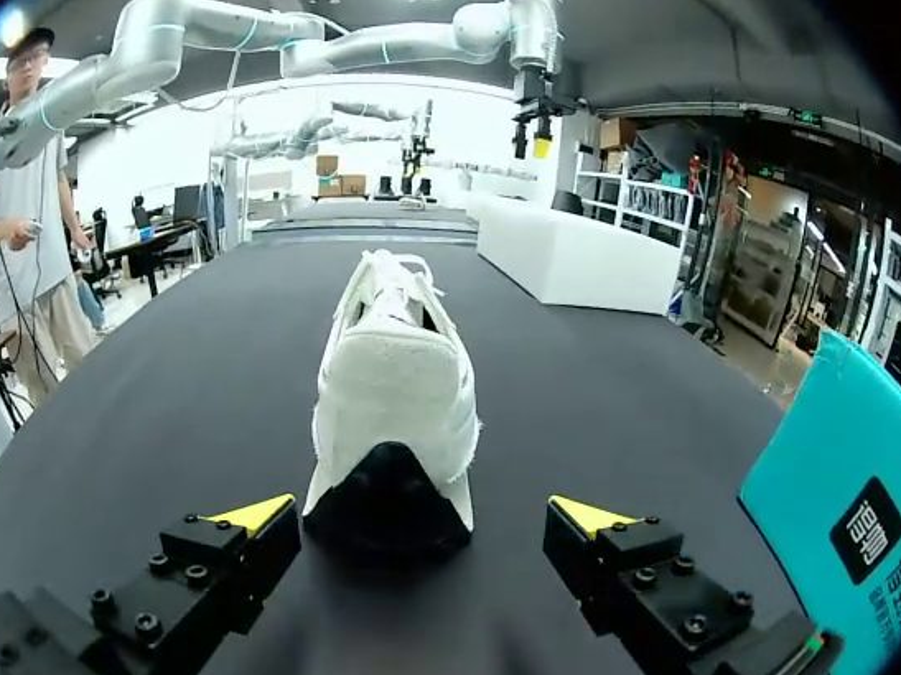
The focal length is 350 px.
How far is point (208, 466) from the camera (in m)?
0.196
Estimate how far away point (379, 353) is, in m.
0.119
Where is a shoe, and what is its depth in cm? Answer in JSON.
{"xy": [394, 397], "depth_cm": 12.5}
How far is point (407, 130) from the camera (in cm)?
146.5
